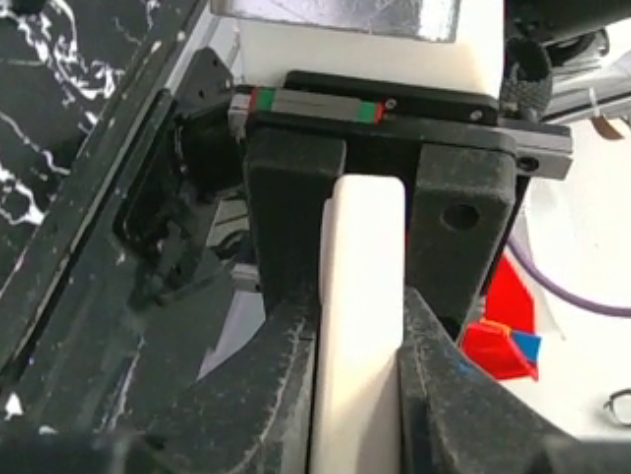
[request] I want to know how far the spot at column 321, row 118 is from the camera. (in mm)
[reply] 172 mm, roughly.
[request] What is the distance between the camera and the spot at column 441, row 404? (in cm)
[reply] The spot at column 441, row 404 sits about 8.7 cm away.
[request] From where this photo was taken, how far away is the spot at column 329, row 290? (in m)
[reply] The depth is 0.115 m.
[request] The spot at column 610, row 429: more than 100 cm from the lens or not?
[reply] yes
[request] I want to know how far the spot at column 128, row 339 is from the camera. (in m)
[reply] Somewhere near 0.478 m.
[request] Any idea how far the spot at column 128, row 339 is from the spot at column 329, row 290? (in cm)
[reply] roughly 38.4 cm
